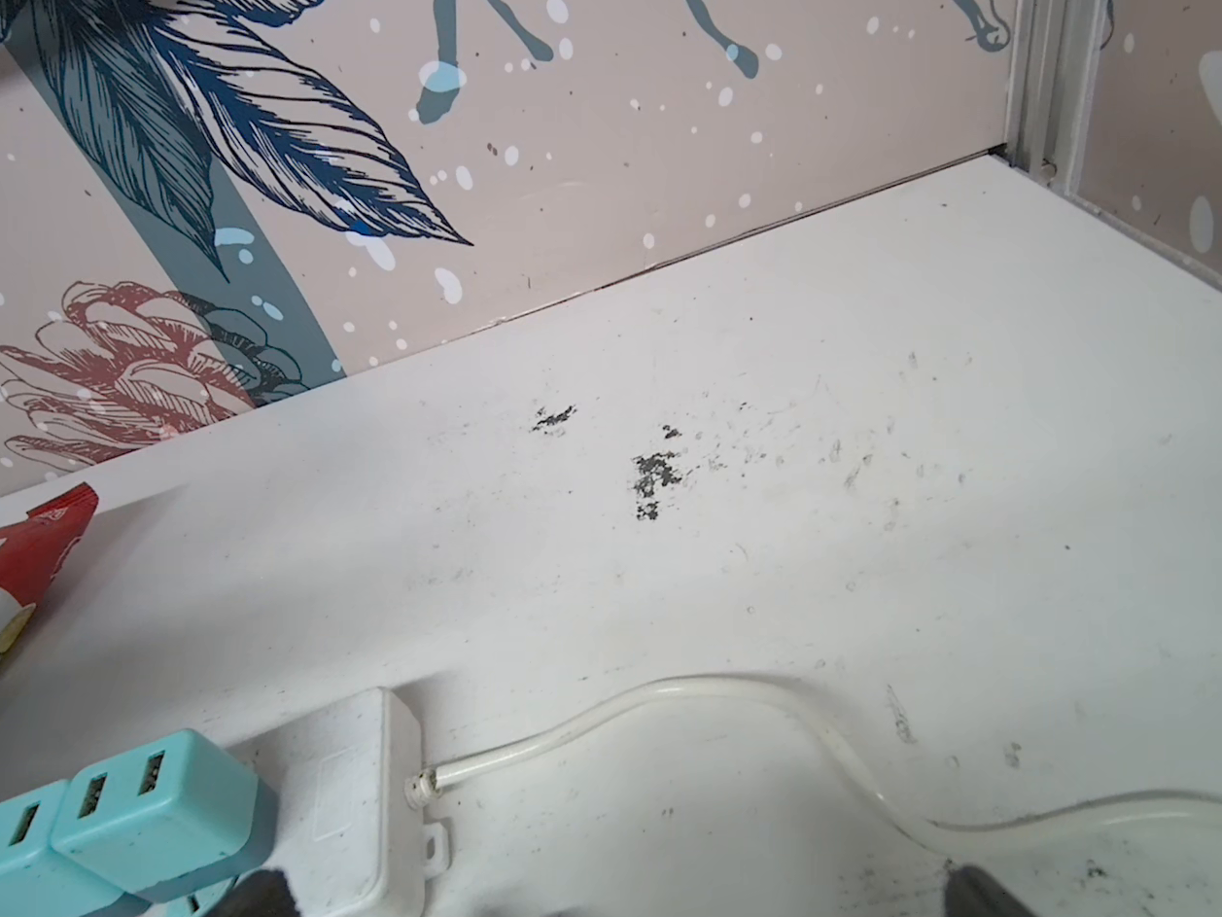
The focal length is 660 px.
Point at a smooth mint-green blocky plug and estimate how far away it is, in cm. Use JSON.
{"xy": [168, 812], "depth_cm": 18.6}
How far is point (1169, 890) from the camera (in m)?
0.171
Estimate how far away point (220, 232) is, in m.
0.492
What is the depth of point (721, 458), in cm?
33.3
